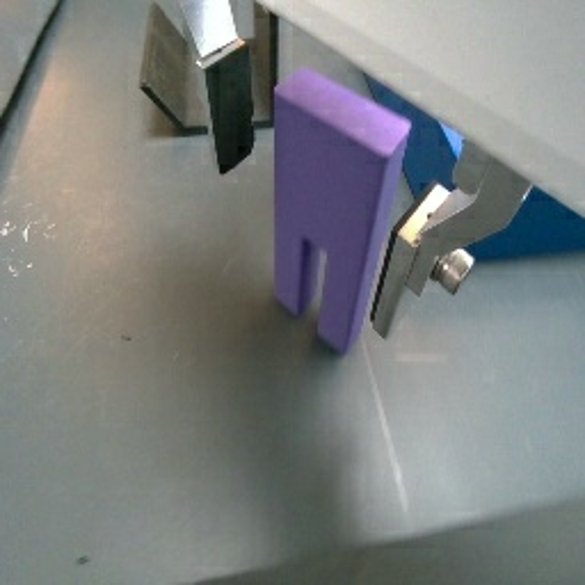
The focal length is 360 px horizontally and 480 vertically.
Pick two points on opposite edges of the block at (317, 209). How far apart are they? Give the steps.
Actual size ≈ 5.4 cm
Opposite edges: (274, 201), (386, 223)
Size in pixels = sqrt((386 - 274)^2 + (223 - 201)^2) = 114 px
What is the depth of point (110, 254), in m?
0.232
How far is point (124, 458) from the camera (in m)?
0.170
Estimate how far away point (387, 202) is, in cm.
14.5
